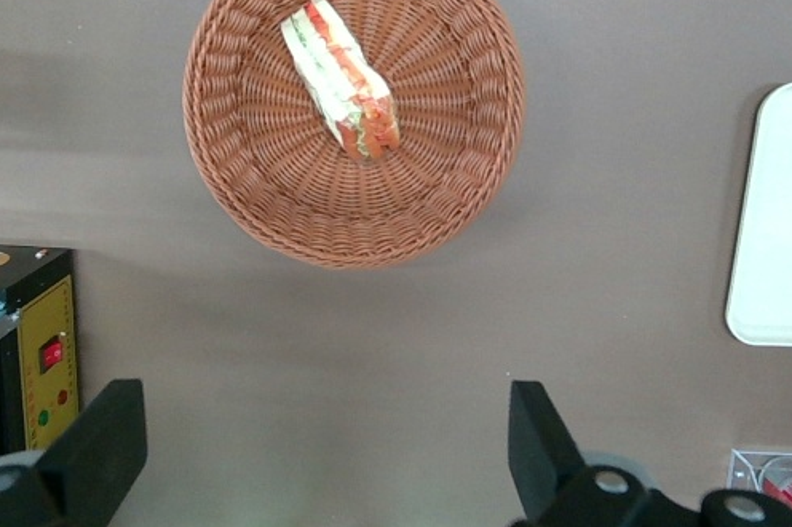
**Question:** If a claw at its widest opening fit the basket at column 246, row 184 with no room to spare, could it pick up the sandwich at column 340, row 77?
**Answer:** yes

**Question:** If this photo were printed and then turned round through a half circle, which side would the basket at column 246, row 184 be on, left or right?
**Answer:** right

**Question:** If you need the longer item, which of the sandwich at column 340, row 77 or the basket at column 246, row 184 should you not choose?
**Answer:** the sandwich

